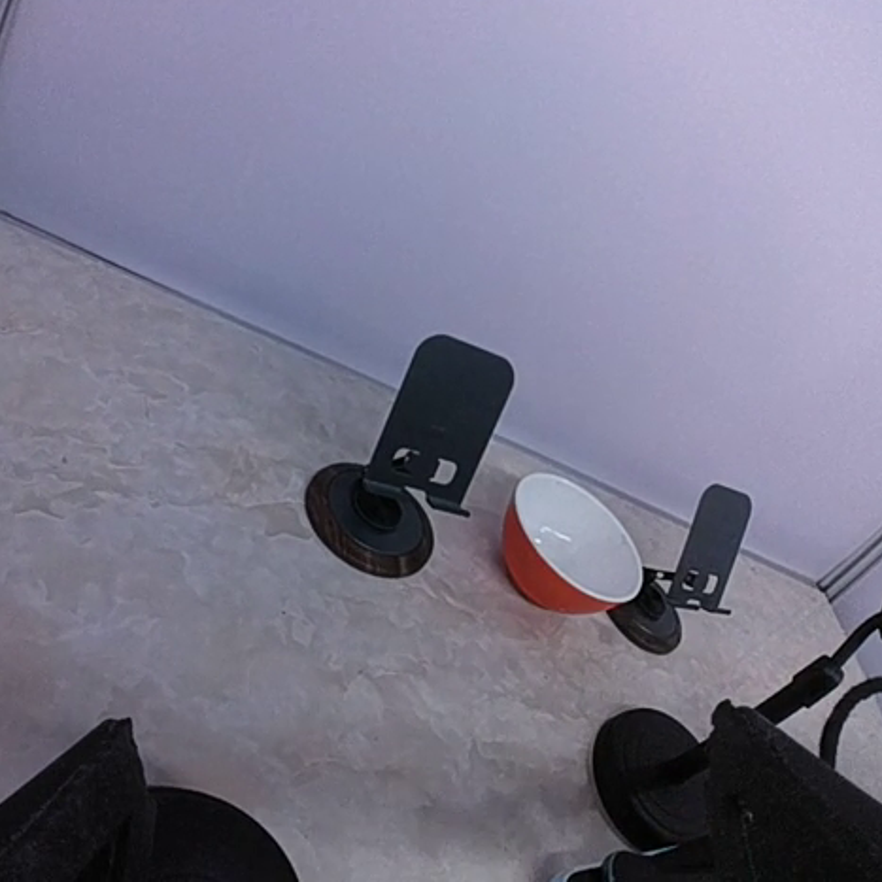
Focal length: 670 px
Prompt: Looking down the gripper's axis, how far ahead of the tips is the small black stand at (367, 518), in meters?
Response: About 0.29 meters

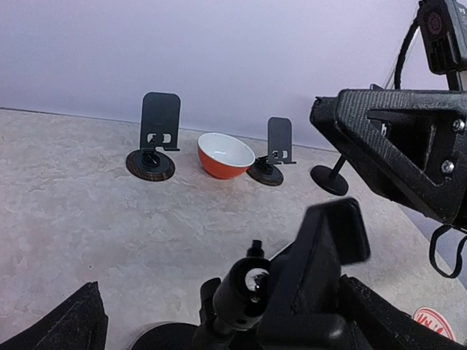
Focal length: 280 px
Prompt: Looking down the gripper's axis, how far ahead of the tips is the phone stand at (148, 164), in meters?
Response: About 0.38 meters

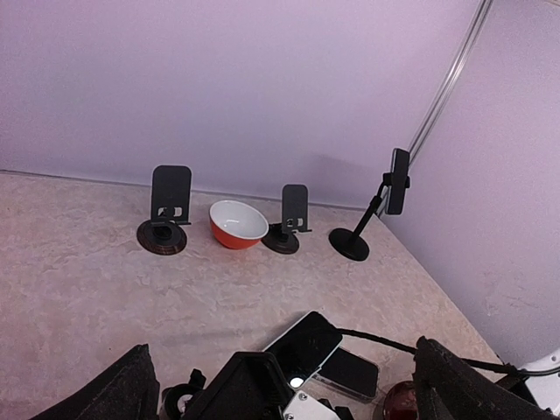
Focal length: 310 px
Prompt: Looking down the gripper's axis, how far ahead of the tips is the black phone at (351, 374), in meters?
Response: About 0.21 meters

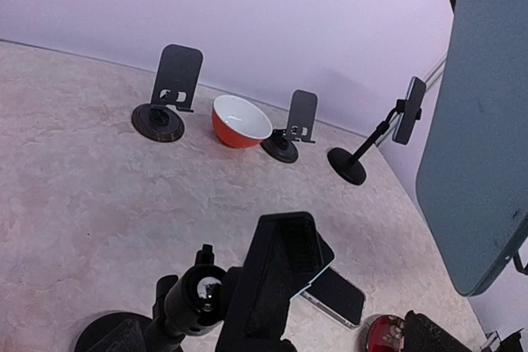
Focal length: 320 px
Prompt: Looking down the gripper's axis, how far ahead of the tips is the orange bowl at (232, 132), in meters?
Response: About 0.44 meters

